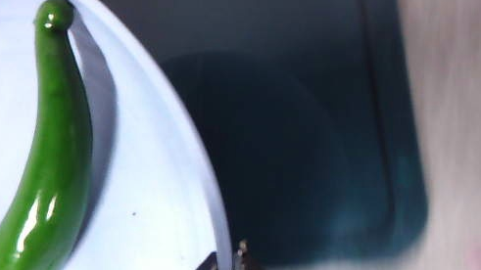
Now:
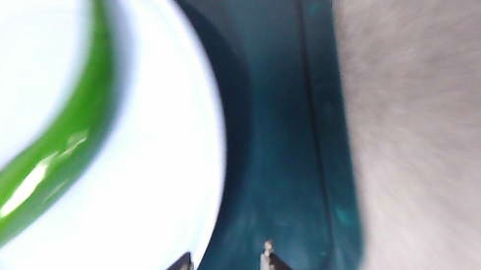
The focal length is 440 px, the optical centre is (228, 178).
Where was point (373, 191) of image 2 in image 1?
[437, 147]
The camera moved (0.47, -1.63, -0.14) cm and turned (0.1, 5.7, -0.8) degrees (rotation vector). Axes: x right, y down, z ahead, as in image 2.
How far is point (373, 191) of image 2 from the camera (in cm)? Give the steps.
In image 1: (437, 147)
Lens distortion: small
With the camera's turn undone = (437, 147) rotated by (-0.1, -5.7, 0.8) degrees = (386, 152)
Disparity in y = 152 − 191 = -39 px
Pixels from centre = 152 − 178 = -26 px
Depth = (focal length × move down − pixels from centre × move ahead) ÷ disparity = (440 × (-1.63) − (-26) × (-0.14)) ÷ (-39) = (-717.2 − 3.64) ÷ (-39) = -720.84 ÷ (-39) = 18.5 cm
